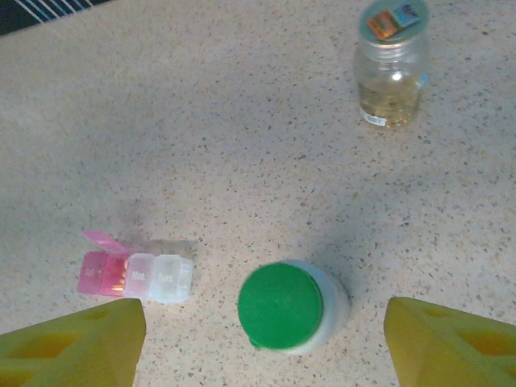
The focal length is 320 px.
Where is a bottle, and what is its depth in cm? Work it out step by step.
Location: (391, 62)
Edges: (353, 64), (428, 64)
Size in the image = 428 − 353 = 75 px
Actual size ≈ 4.7 cm
Distance from the camera = focal length × actual size / size in the image = 320 × 4.7 / 75 = 20.1 cm
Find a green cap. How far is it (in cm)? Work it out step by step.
Location: (280, 298)
Edges: (280, 263), (280, 348)
Size in the image = 348 − 263 = 85 px
Actual size ≈ 3.7 cm
Distance from the camera = focal length × actual size / size in the image = 320 × 3.7 / 85 = 13.9 cm
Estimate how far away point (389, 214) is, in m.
0.244
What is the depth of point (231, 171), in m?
0.306
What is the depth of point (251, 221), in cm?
28.3
